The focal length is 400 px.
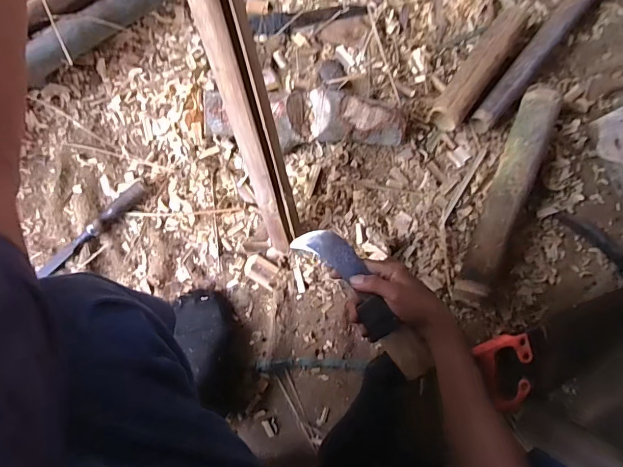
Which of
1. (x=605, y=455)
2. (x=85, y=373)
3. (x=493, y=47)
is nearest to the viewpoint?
(x=85, y=373)

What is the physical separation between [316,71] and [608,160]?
0.575m

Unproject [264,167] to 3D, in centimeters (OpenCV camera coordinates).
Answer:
(-6.2, -8.7, 53.7)

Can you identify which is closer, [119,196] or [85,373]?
[85,373]

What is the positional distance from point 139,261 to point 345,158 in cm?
38.4

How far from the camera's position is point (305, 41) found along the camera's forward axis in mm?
721

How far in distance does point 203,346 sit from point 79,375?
1.367ft

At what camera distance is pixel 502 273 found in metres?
0.719

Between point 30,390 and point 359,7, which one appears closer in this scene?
point 30,390

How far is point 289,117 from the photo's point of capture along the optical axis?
644 millimetres

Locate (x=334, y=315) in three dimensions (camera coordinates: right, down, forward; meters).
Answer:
(0.038, 0.139, 0.681)

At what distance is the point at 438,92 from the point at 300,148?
278 mm

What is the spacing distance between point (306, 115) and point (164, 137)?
0.776ft

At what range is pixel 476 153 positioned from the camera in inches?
29.05

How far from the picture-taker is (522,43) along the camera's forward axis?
29.62 inches

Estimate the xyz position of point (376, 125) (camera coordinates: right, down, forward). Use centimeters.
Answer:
(10.6, -17.6, 65.9)

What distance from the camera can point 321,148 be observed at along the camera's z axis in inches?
27.81

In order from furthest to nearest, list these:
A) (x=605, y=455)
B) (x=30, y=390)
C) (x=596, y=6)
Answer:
(x=596, y=6)
(x=605, y=455)
(x=30, y=390)

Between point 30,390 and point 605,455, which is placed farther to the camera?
point 605,455

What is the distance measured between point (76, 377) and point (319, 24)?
69.2 cm

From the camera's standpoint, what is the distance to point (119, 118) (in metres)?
0.660

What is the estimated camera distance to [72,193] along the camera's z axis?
63.8 centimetres

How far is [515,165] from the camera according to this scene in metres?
0.693
